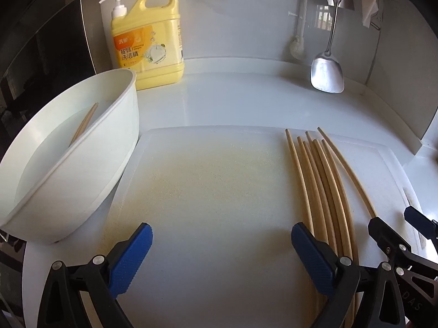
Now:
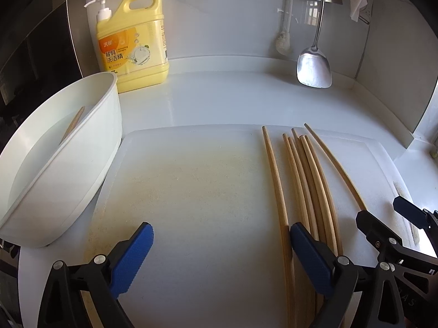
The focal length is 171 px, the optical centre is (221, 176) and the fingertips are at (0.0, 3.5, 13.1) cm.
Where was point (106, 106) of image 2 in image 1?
[125, 102]
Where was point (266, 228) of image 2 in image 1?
[285, 228]
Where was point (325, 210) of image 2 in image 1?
[340, 215]
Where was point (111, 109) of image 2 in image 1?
[130, 105]
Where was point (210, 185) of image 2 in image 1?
[232, 185]
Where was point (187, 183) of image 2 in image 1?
[208, 182]
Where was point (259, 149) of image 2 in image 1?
[282, 151]
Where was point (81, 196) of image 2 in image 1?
[96, 192]
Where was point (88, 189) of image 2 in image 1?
[104, 186]
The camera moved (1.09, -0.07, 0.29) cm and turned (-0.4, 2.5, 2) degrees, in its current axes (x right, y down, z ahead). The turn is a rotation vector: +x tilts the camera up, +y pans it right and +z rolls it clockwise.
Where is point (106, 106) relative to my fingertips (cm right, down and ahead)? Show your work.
Match in image 1: (125, 102)
Lens distortion: too large to triangulate
Depth by eye ≈ 12.1 cm
Right of the camera ≈ -10.6 cm
Down from the camera ≈ -6.5 cm
Offset = (right, down, depth) − fingertips = (-10.6, -6.5, 12.1) − (0.0, 3.5, 13.1) = (-10.6, -10.0, -1.0) cm
Between the fingers? no
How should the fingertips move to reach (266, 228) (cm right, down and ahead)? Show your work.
Match in image 1: (285, 228)
Lens distortion: too large to triangulate
Depth by eye ≈ 11.7 cm
Right of the camera ≈ 3.3 cm
Down from the camera ≈ 3.7 cm
Offset = (right, down, depth) − fingertips = (3.3, 3.7, 11.7) − (0.0, 3.5, 13.1) = (3.3, 0.2, -1.4) cm
Between the fingers? maybe
